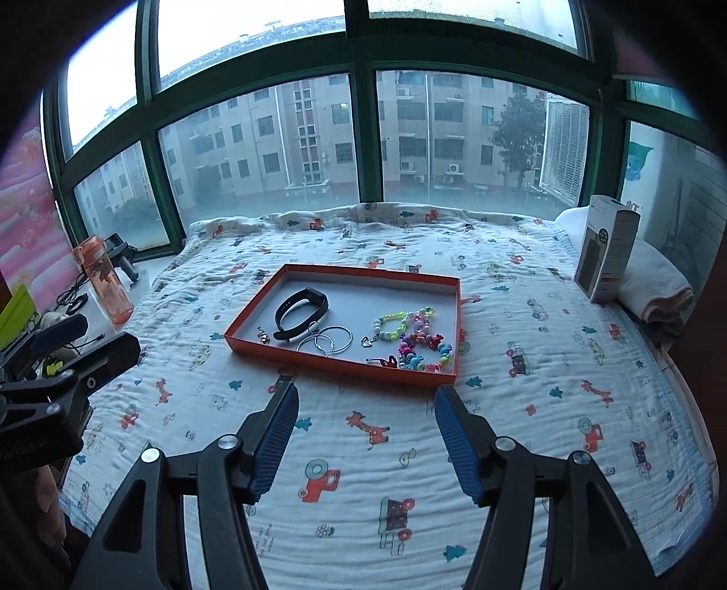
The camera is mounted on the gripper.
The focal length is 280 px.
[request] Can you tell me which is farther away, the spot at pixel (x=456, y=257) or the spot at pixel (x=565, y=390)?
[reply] the spot at pixel (x=456, y=257)
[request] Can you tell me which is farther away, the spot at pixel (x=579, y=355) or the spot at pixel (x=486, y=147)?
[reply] the spot at pixel (x=486, y=147)
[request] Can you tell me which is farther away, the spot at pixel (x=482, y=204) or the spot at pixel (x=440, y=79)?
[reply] the spot at pixel (x=482, y=204)
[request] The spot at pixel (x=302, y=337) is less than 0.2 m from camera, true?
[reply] no
